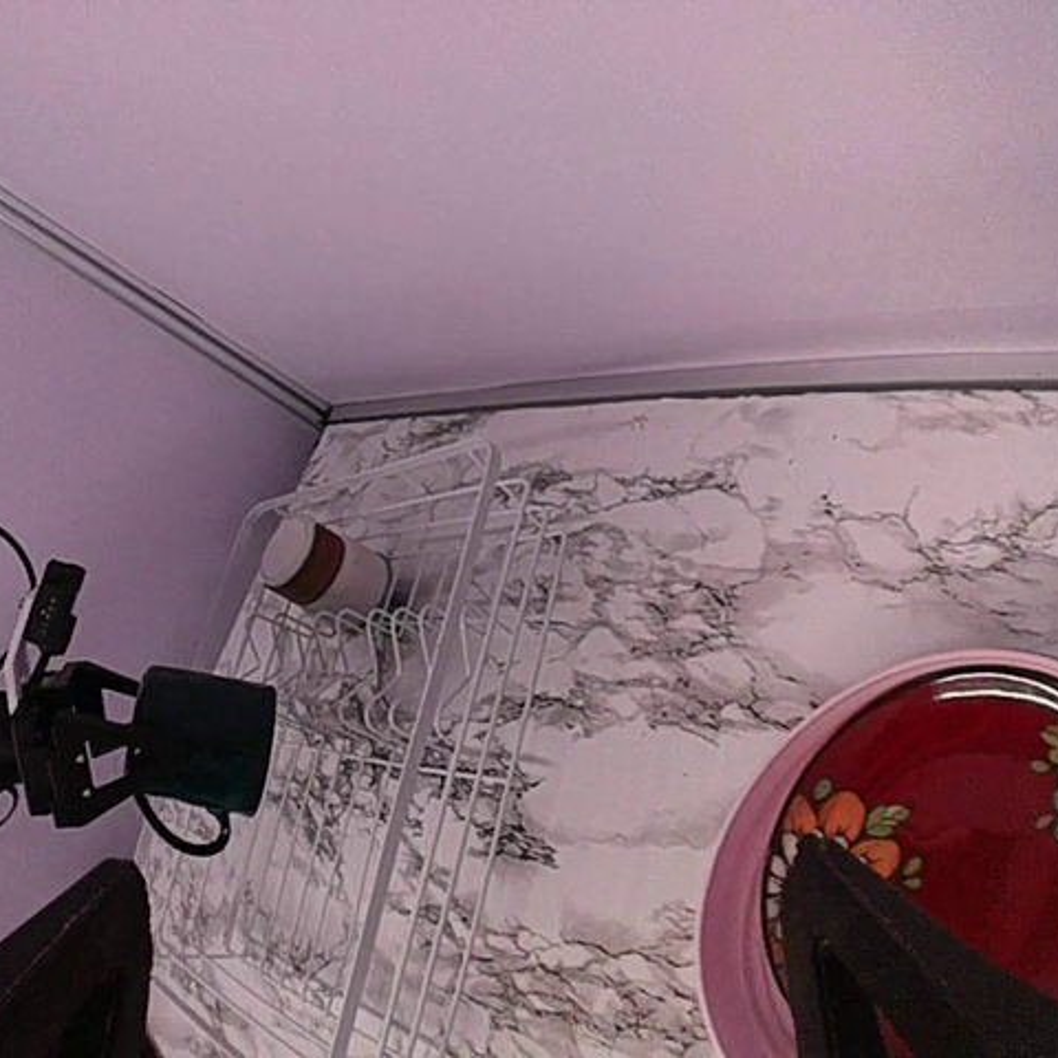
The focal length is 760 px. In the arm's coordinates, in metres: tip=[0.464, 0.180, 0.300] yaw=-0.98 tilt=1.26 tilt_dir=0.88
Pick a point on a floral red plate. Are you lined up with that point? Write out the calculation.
Floral red plate: at (992, 792)
Where the gripper would land, going straight down: (899, 947)
Gap right in the picture ≈ 0.061 m
Gap up in the picture ≈ 0.044 m
Picture right, in the arm's axes = (cos(yaw), sin(yaw)) = (cos(-0.98), sin(-0.98)) = (0.557, -0.830)
Picture up, in the arm's axes = (-sin(yaw), cos(yaw)) = (0.830, 0.557)
Move = gap right × picture right + gap up × picture up = 0.061 × (0.557, -0.830) + 0.044 × (0.830, 0.557) = (0.070, -0.026) m
Target = tip + move = (0.464, 0.180) + (0.070, -0.026) = (0.534, 0.154) m
Distance to move = √(0.070² + (-0.026)²) = 0.075 m
Lined up (within 0.02 m)? 0.075 ≥ 0.02, so no
